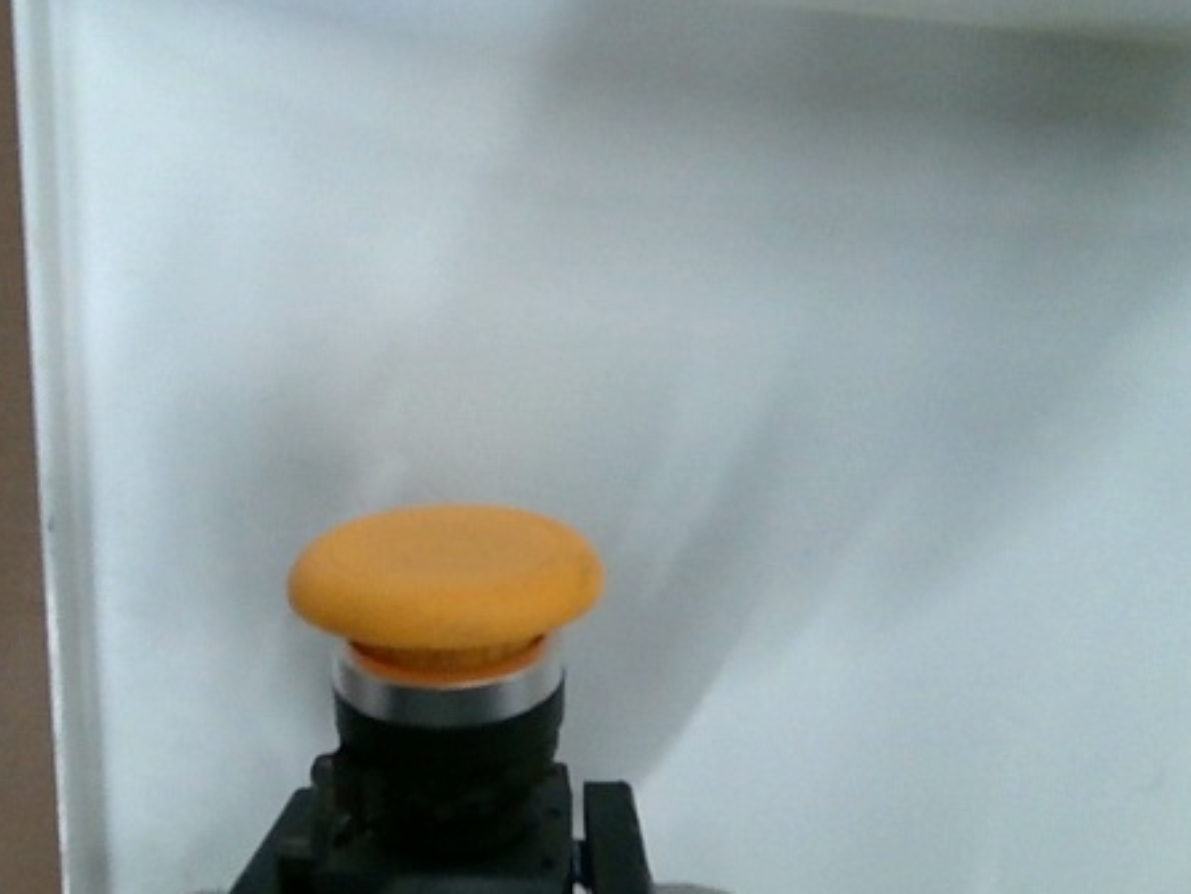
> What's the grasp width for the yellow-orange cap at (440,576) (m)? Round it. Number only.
0.04
